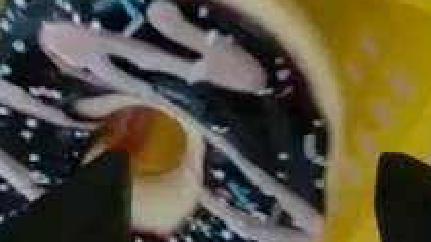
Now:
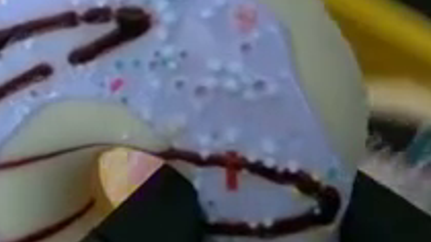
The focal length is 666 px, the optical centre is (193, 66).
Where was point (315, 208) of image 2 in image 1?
on the gripper
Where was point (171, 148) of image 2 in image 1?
moved
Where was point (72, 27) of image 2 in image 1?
moved
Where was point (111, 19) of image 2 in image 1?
moved
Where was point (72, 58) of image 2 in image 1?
moved
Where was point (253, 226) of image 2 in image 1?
moved
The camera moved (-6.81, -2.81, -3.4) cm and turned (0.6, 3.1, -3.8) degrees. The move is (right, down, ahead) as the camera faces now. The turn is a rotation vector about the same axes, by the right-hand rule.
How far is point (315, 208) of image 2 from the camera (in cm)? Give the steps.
In image 1: it moves with the camera, so can't triangulate
Estimated depth ~ 8.4 cm
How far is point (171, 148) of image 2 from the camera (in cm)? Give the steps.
In image 1: it moved, so can't triangulate
Estimated depth ~ 8.6 cm
